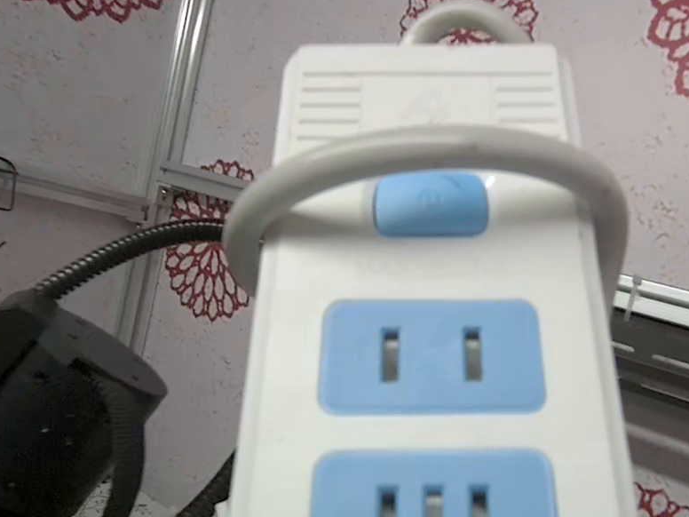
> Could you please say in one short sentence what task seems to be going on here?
It seems a power strip with its cable is being handled or inspected.
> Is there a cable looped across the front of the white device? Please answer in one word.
Yes
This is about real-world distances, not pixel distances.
> what is distance between pixel <41, 412> and pixel <419, 445>
Tell me briefly.
Estimated: 7.2 inches.
> What is the true 3D distance from the blue switch @ <427, 207> to pixel <38, 26>? Answer in a sentence.
My estimate is 32.7 inches.
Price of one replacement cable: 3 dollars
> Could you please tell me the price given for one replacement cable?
3 dollars
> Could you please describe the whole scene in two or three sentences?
A white power strip with light blue socket panels and a blue button is seen up close, with a grey cable looped across it. To the left is a dark object with a ribbed, flexible black tube. Behind them are metal rails and a pale surface with red lacy patterns.
